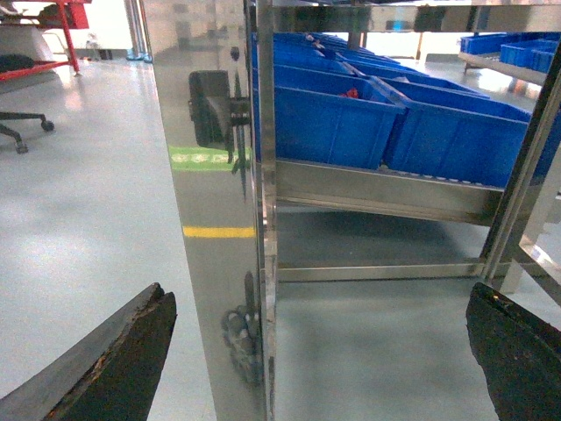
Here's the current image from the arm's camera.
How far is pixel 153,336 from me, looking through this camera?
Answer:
8.6 cm from the camera.
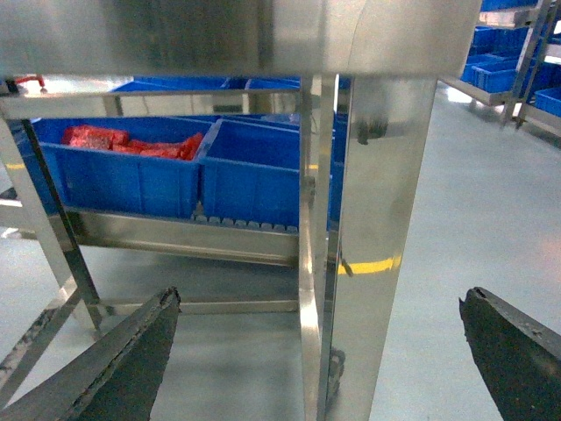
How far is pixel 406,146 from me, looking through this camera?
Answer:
16.4 cm from the camera.
